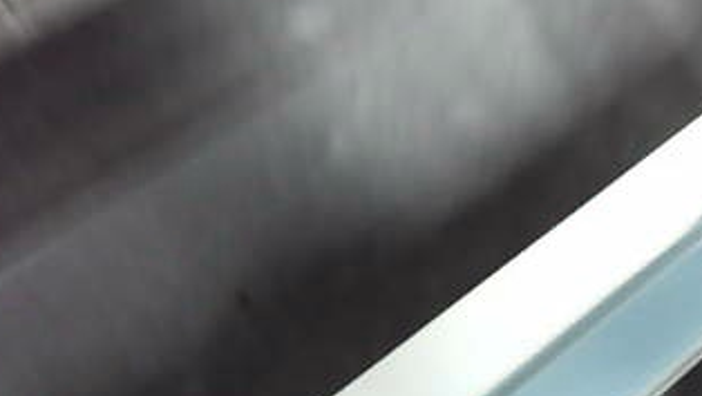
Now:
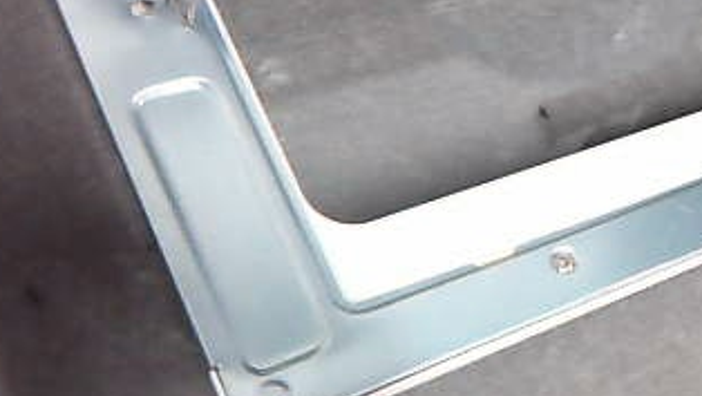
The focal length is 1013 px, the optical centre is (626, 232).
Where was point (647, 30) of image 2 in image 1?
[378, 118]
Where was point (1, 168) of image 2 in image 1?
out of view
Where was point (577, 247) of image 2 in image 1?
out of view
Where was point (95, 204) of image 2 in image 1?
out of view
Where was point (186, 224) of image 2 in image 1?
out of view
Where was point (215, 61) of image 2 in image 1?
out of view
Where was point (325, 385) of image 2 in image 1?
out of view
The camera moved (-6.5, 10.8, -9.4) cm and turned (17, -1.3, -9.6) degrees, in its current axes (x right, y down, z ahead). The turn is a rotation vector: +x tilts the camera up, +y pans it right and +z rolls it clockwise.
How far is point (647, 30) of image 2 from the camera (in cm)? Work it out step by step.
In image 1: (378, 118)
Lens distortion: small
Without the rotation = (378, 118) rotated by (-17, 1.3, 9.6) degrees = (398, 381)
Parallax in y = 381 − 30 = 351 px
Pixels from centre = 381 − 232 = 149 px
Depth = (focal length × move down − pixels from centre × move ahead) / parallax = (1013 × 10.8 − 149 × (-9.4)) / 351 = (10940.4 − (-1400.6)) / 351 = 12341 / 351 = 35.2 cm
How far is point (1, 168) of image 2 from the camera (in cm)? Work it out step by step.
In image 1: out of view, so can't triangulate
Estimated depth ≈ 25.6 cm
